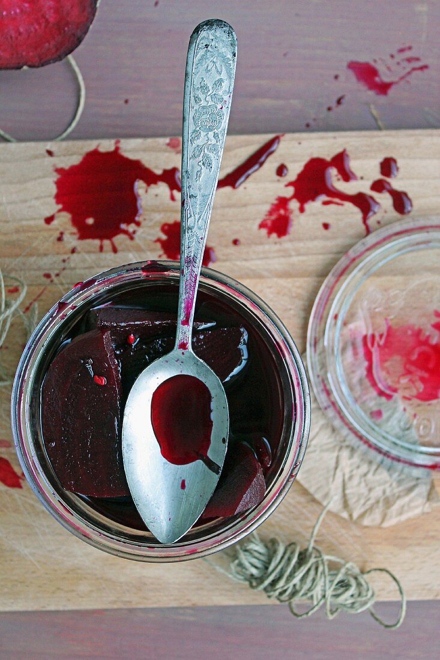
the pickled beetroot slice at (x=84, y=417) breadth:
27 mm.
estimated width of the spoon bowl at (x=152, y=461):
37 mm.
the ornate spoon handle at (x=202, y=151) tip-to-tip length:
111 mm.
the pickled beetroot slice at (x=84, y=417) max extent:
56 mm.
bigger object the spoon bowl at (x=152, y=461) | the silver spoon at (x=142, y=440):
The silver spoon.
